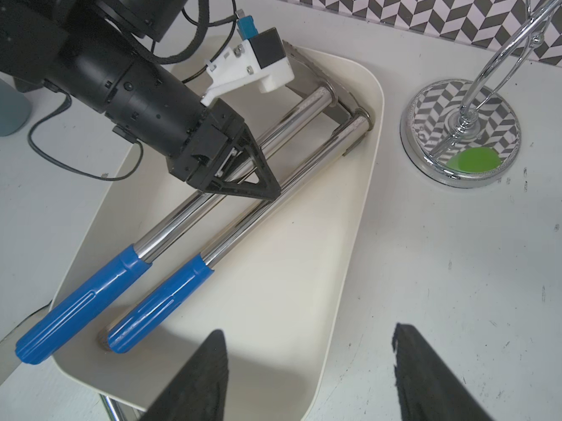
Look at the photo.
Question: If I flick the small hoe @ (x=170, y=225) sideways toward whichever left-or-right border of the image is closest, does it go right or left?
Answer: left

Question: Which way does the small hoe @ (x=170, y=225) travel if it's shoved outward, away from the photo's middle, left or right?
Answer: left

